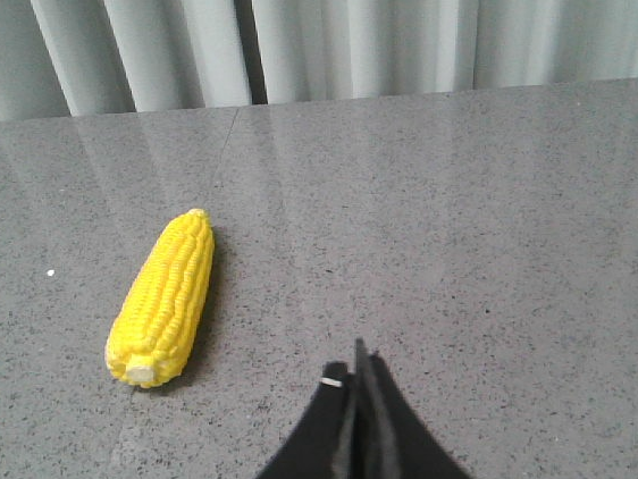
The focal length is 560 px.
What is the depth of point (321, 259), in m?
0.458
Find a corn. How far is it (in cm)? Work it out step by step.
Position in the image: (150, 339)
Opposite edges: (131, 285), (201, 308)
Apparent size = √((201 − 131)² + (308 − 285)²) = 74 px
Physical size ≈ 4.8 cm
Depth = focal length × physical size / apparent size = 560 × 4.8 / 74 = 36.3 cm
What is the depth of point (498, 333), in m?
0.380
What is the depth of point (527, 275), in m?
0.426
